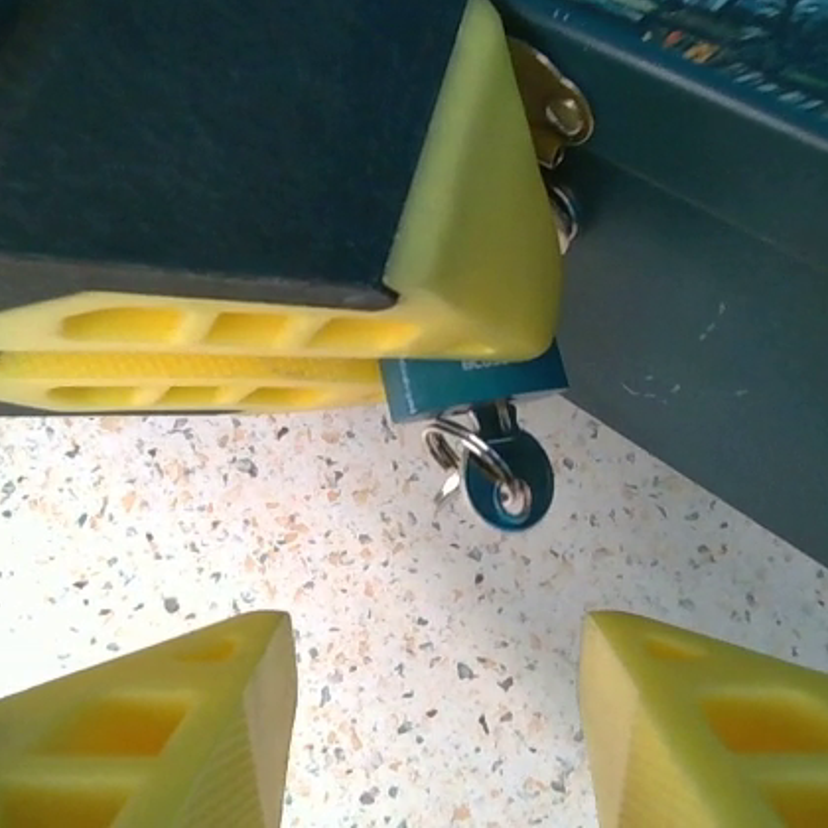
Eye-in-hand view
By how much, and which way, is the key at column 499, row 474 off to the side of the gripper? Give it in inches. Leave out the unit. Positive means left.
-0.3
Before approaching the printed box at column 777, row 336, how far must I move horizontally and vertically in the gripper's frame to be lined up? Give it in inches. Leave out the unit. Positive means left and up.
[-1.9, 1.1]
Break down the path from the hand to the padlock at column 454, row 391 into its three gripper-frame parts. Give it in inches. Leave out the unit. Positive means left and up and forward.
[-0.1, 1.1, 0.6]
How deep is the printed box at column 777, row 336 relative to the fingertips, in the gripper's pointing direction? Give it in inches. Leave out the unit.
1.2
